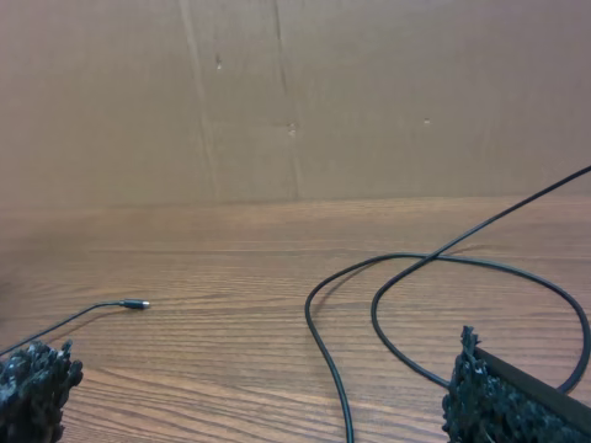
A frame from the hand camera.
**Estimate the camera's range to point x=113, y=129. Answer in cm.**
Maybe 67.9 cm.

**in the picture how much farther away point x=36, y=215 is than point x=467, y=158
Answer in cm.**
Roughly 17.9 cm.

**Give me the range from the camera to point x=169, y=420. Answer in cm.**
About 30.1 cm.

